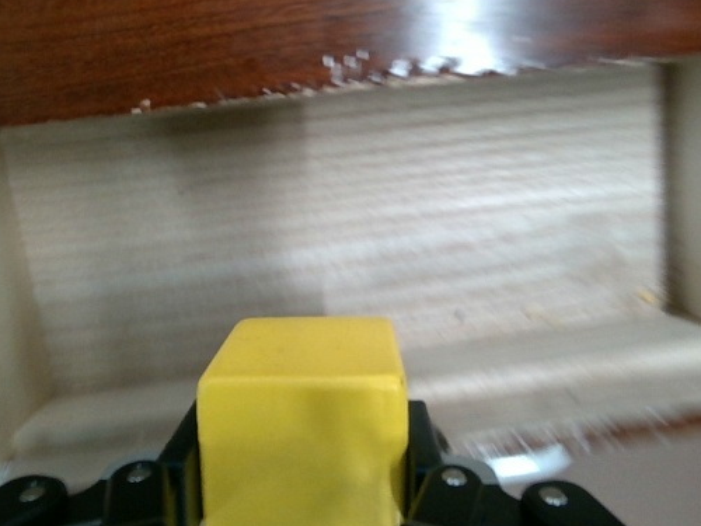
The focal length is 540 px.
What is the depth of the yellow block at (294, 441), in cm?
13.3
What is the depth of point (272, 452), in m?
0.133
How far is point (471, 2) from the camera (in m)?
0.156
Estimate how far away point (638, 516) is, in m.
0.300
